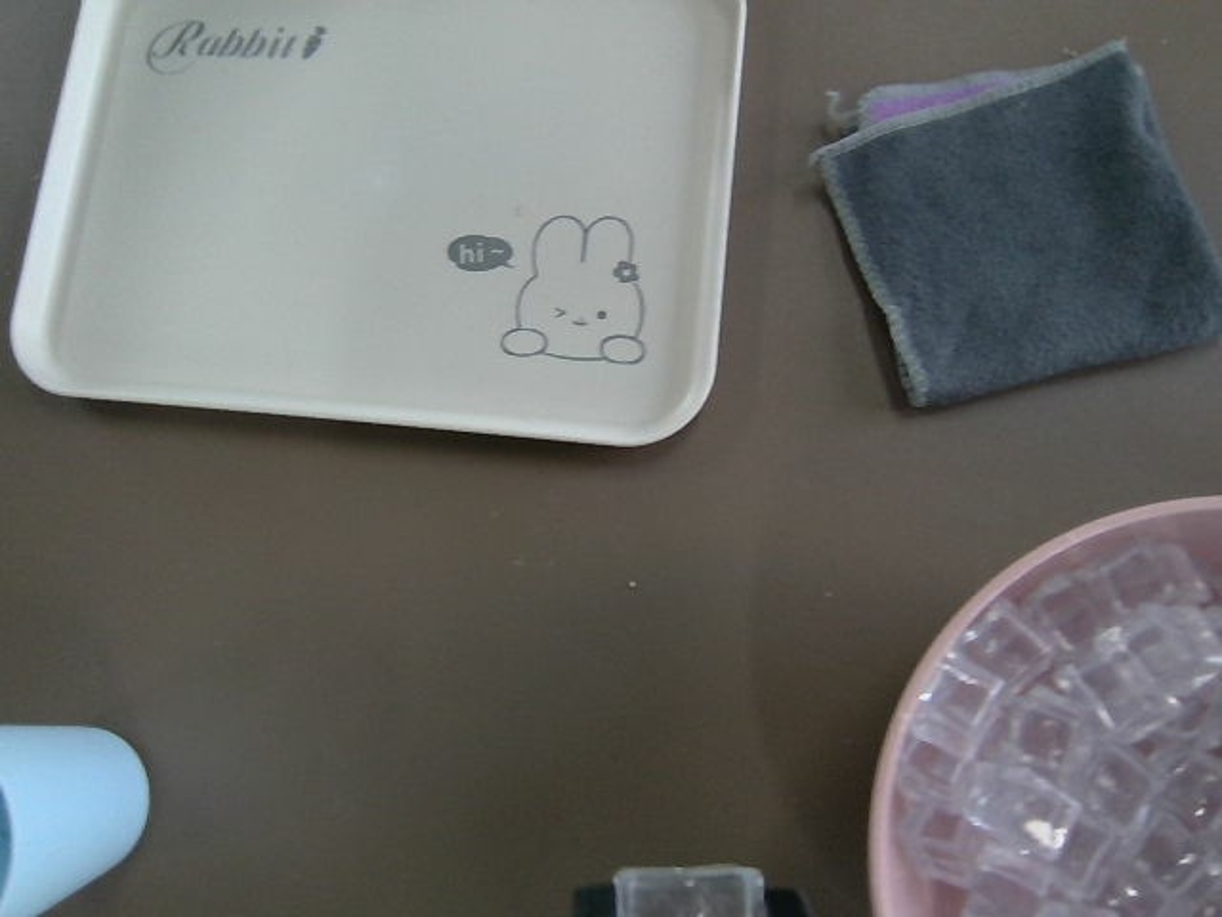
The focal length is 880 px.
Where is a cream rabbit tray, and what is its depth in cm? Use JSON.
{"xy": [443, 214], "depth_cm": 38.2}
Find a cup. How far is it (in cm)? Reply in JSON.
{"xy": [73, 782], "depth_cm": 31.0}
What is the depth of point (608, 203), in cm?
37.3
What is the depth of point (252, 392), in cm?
37.8
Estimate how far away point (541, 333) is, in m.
0.367
